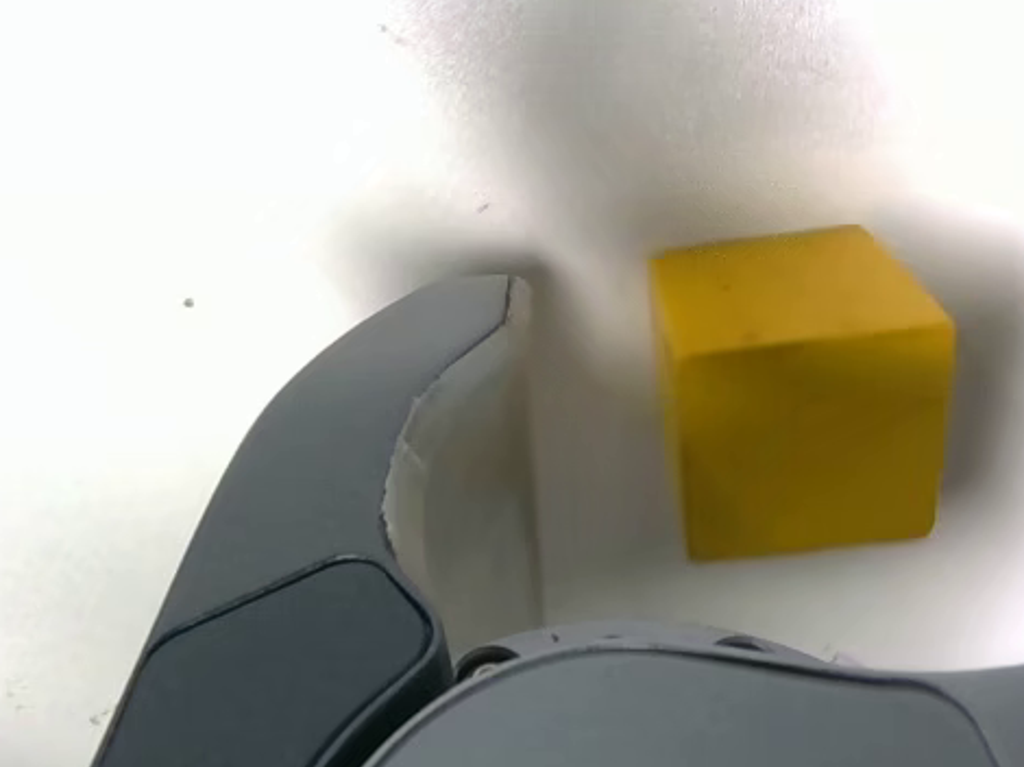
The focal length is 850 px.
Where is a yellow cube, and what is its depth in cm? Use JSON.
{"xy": [809, 351], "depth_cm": 12.3}
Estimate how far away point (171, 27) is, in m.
0.140
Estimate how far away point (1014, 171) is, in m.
0.148
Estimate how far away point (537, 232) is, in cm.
15.6
